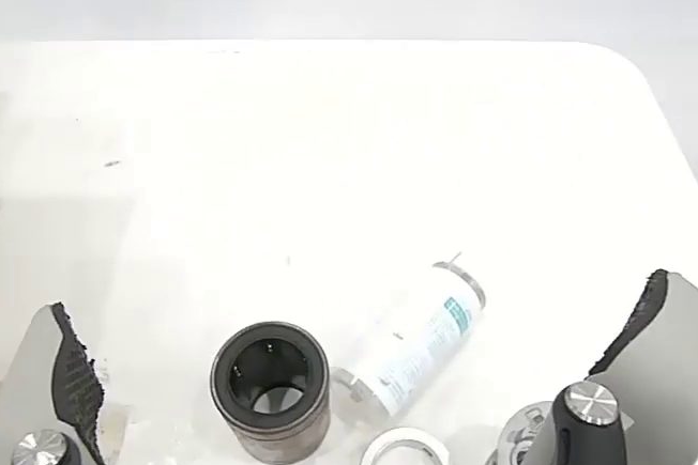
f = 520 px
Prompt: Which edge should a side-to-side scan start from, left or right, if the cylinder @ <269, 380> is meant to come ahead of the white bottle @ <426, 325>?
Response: Left.

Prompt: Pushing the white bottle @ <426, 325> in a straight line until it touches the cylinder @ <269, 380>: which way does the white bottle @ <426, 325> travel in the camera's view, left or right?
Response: Left.

